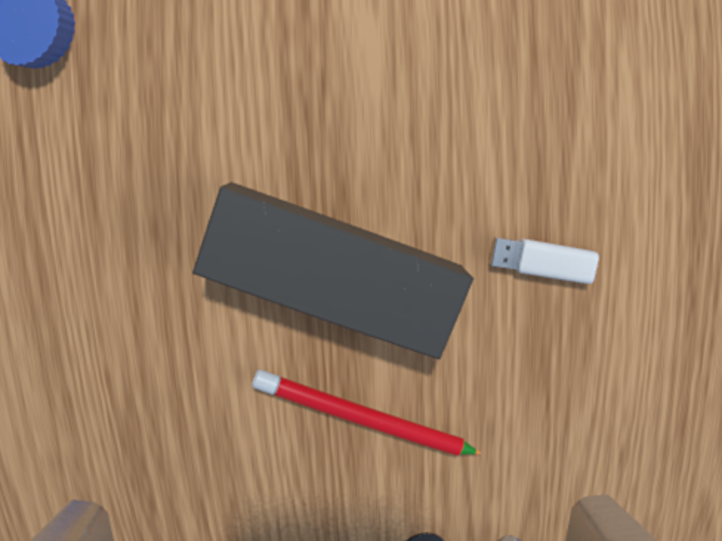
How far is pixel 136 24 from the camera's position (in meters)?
0.25

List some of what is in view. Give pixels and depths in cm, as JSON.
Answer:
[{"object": "plug", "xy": [545, 259], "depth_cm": 26.5}, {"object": "cap", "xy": [31, 27], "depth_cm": 22.8}, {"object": "pen", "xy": [361, 414], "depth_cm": 27.7}, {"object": "block", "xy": [332, 271], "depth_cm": 24.3}]

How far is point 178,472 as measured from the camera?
28.9 centimetres

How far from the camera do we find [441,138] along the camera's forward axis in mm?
263

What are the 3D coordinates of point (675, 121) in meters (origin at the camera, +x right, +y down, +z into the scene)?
(0.144, -0.068, 0.265)

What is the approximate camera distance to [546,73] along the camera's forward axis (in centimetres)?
25.9

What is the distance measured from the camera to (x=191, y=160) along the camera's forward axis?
0.854ft

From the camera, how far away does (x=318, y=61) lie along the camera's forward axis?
10.01 inches

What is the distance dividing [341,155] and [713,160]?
6.88 inches

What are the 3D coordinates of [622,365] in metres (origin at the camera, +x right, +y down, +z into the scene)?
(0.125, 0.045, 0.287)

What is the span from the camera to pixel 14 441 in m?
0.28

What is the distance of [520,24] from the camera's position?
0.25 m
